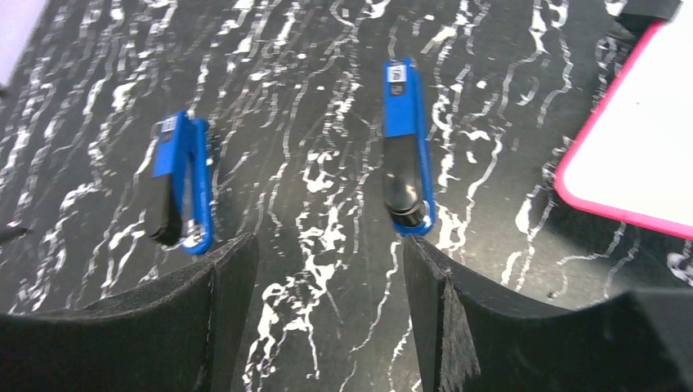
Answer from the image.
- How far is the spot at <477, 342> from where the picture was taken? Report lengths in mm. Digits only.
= 69
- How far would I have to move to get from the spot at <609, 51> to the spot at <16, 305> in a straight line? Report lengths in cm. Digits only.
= 68.7
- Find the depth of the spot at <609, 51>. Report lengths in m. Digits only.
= 0.284
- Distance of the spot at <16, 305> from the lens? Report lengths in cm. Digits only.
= 43.5
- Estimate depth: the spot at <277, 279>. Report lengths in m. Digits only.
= 0.331
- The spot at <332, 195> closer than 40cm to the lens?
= Yes
